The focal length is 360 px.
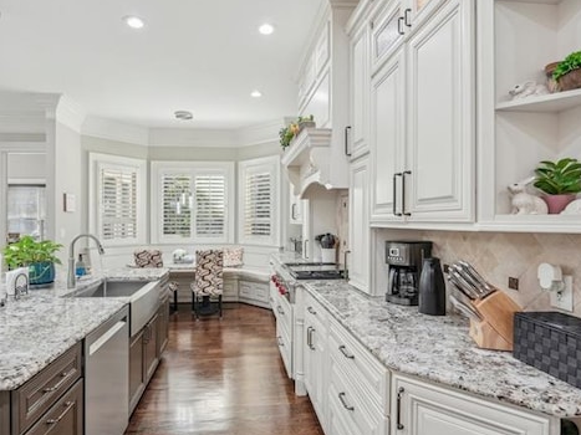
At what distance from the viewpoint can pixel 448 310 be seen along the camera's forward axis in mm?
2046

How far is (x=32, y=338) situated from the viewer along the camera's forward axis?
143 cm

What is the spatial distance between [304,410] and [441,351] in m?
1.69

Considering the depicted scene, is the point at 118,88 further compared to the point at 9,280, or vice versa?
the point at 118,88

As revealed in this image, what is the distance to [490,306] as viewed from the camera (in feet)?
4.79

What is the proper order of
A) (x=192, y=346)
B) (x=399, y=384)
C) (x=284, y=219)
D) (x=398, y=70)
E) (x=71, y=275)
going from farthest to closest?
(x=284, y=219), (x=192, y=346), (x=71, y=275), (x=398, y=70), (x=399, y=384)

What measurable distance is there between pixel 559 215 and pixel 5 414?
1936mm

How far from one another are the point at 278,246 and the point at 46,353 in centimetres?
453

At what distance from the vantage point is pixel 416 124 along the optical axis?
1.89 meters

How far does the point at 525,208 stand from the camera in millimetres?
1380

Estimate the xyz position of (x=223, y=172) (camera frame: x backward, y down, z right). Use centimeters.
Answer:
(-637, -80, -121)

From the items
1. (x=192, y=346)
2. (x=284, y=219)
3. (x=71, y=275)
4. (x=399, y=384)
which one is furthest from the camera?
(x=284, y=219)

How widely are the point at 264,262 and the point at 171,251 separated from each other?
168 cm

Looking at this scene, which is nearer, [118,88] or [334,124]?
[334,124]

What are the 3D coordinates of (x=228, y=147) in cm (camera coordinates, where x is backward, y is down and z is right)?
(-639, -124, -112)

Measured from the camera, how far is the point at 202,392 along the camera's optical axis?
2.96 metres

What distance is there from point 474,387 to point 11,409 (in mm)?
1495

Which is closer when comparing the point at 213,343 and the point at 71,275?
the point at 71,275

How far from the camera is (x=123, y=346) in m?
2.19

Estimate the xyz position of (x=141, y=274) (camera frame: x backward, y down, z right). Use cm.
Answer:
(-328, 54, -141)

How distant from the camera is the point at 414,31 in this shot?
189cm

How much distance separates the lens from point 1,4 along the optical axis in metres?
2.53

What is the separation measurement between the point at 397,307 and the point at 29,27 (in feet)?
11.6
